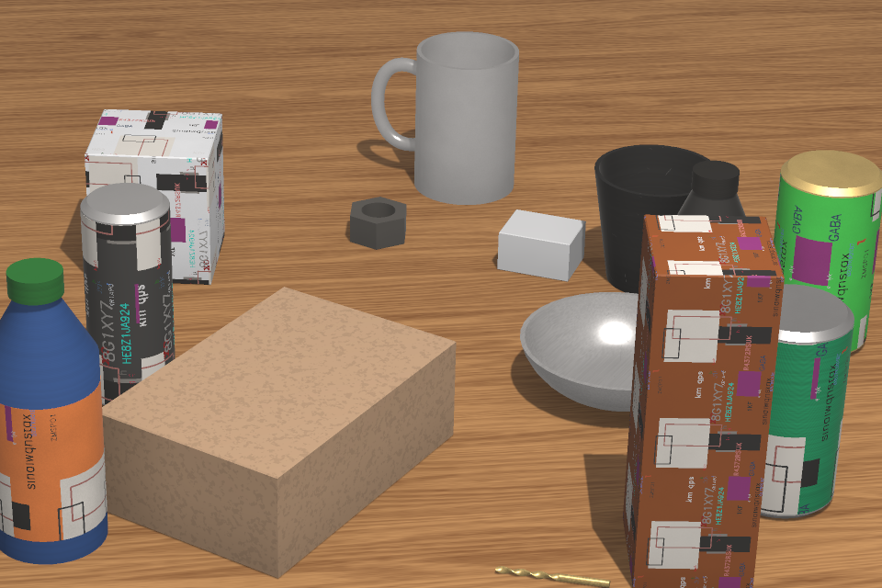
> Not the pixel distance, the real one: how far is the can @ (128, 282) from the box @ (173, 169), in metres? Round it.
0.2 meters
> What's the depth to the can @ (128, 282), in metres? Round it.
1.4 meters
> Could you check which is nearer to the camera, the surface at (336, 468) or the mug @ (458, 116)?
The surface at (336, 468)
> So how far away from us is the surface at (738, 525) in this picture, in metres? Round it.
1.3 meters
